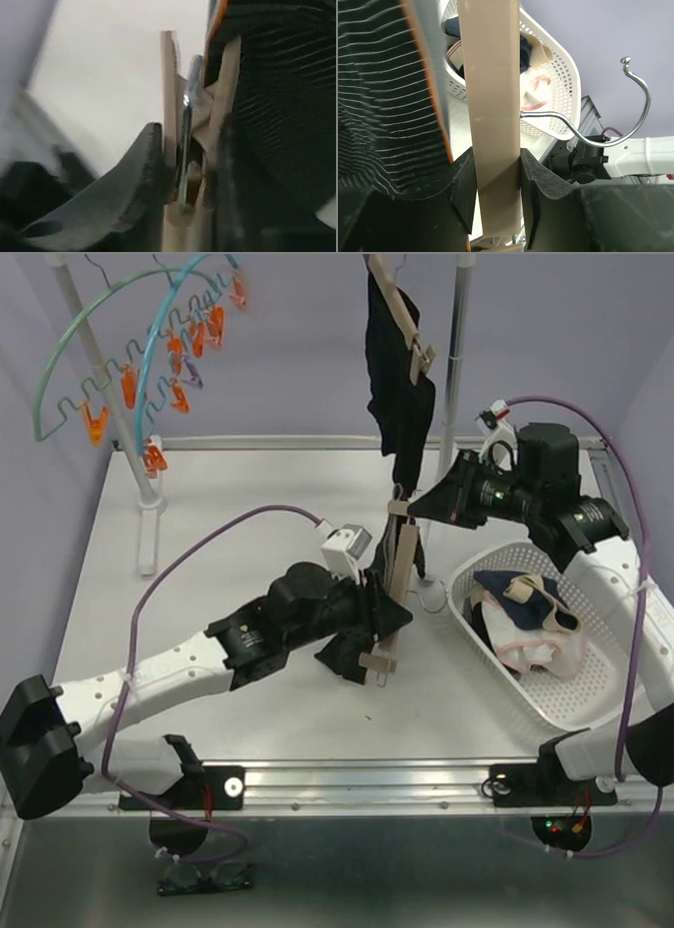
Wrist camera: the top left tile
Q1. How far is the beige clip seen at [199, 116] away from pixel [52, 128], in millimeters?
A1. 676 millimeters

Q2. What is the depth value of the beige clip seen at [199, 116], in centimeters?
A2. About 13.6 centimeters from the camera.

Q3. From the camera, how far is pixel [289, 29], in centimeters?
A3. Depth: 14.4 centimeters.

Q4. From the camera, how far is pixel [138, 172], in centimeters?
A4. The camera is 10.3 centimeters from pixel [138, 172].

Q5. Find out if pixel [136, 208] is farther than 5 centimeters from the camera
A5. Yep.

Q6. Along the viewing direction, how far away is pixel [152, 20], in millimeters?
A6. Roughly 622 millimeters from the viewpoint.

